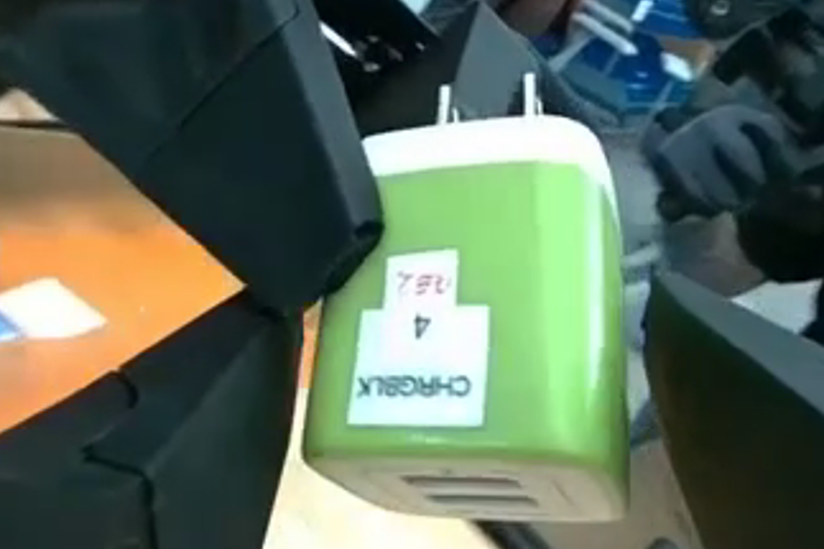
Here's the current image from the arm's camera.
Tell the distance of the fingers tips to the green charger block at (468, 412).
0.025 metres

